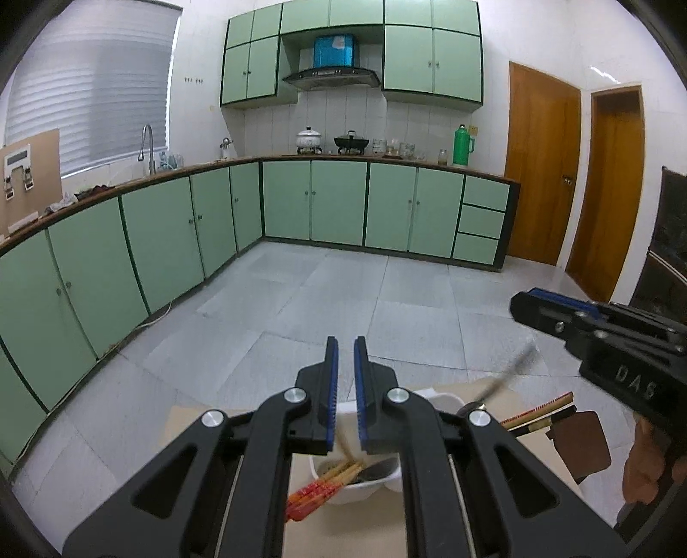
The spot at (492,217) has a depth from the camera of 177.3 cm.
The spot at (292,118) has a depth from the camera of 229.0 cm.
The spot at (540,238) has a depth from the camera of 220.8 cm.
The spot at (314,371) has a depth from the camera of 9.9 cm.
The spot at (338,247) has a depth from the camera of 227.4 cm.
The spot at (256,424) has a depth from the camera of 6.8 cm.
